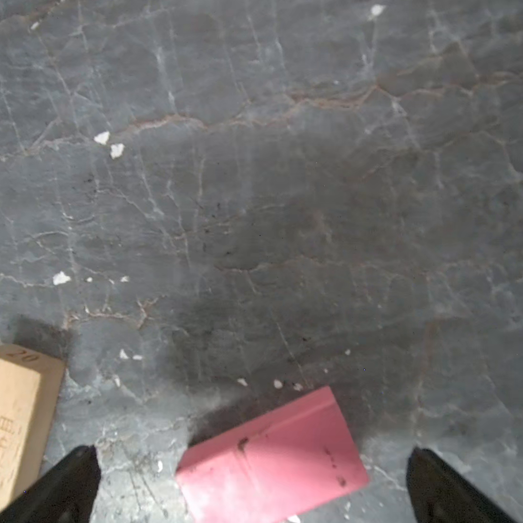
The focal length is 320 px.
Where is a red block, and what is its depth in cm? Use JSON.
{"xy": [279, 465], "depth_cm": 10.6}
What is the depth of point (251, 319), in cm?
12.1
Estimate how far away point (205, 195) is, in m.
0.12
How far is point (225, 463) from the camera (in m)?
0.11
